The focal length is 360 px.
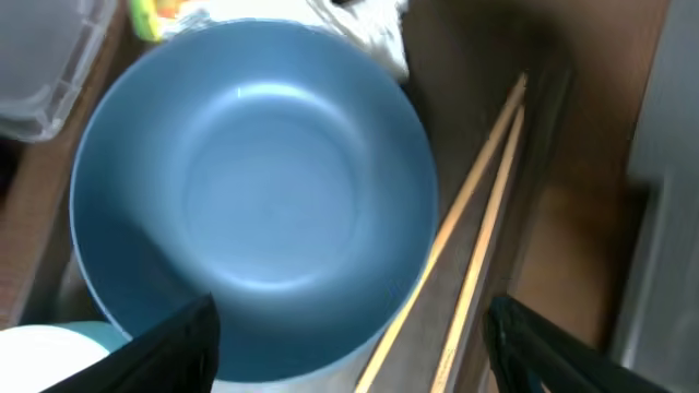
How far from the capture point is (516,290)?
0.24 meters

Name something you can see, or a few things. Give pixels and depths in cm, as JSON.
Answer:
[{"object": "crumpled tissue", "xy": [376, 39], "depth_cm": 22.2}]

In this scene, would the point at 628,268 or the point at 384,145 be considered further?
the point at 628,268

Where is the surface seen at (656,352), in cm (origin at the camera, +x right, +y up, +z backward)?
(16.7, -8.4, -18.8)

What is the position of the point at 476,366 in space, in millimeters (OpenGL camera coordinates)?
(86, -112, -231)

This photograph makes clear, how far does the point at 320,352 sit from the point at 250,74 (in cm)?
17.5

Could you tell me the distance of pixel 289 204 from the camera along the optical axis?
0.24 metres

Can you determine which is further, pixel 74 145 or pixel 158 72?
pixel 74 145

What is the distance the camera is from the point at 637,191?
240mm

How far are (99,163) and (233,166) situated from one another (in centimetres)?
7.5

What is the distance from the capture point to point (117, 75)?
0.24 metres

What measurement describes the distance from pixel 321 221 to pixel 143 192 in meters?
0.11

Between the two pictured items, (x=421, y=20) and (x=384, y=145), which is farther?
(x=421, y=20)

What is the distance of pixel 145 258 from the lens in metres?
0.22

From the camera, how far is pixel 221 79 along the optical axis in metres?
0.23

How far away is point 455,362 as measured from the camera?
233 mm

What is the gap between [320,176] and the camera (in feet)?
0.78

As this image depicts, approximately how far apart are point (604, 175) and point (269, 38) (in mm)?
239
